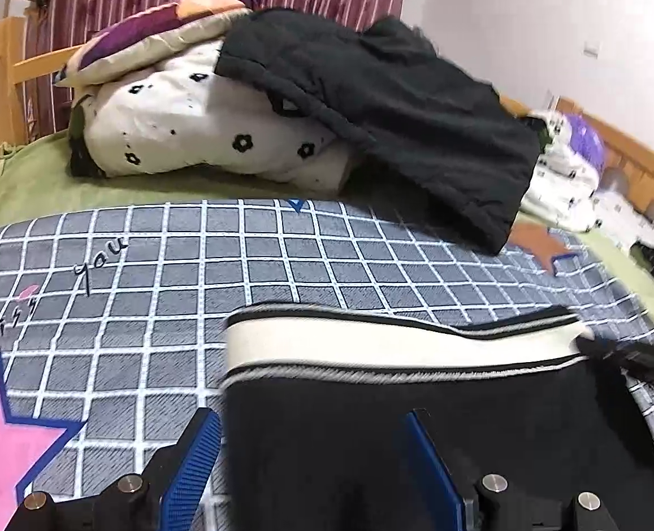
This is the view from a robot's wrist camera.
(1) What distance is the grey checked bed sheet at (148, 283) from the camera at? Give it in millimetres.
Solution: around 288 mm
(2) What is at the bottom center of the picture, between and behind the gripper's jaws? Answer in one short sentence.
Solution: It is a piece of black fabric with a wide cream band along its top edge.
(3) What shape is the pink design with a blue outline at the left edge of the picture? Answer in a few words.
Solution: A star, partly cut off
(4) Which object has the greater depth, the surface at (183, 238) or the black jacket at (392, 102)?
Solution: the black jacket at (392, 102)
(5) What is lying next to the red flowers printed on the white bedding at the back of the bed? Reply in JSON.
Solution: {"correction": "The flowers printed on the white bedding are black, not red.", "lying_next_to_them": "a dark, puffy piece of fabric"}
